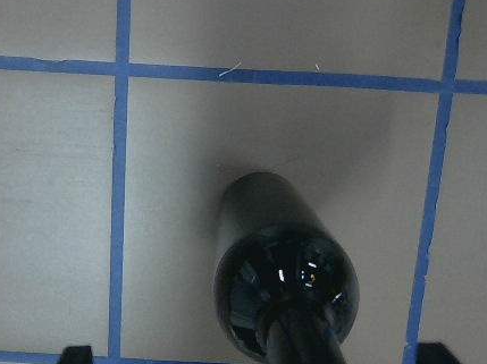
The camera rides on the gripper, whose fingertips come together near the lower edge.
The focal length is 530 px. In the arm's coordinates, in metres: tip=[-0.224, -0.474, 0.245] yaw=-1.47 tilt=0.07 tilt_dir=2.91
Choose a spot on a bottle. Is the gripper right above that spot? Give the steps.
Bottle: pixel (286, 284)
Going straight down, the gripper lands at: (239, 249)
Gap right in the image: about 0.020 m
Gap up in the image: about -0.009 m
Image right, in the arm's axes = (cos(yaw), sin(yaw)) = (cos(-1.47), sin(-1.47)) = (0.101, -0.995)
Image up, in the arm's axes = (-sin(yaw), cos(yaw)) = (0.995, 0.101)
Move = gap right * image right + gap up * image up = 0.020 * (0.101, -0.995) + (-0.009) * (0.995, 0.101) = (-0.007, -0.021) m
New position = tip + move = (-0.224, -0.474) + (-0.007, -0.021) = (-0.231, -0.495) m
Distance to move = sqrt((-0.007)^2 + (-0.021)^2) = 0.022 m
Lined up (within 0.02 m)? 0.022 >= 0.02, so no
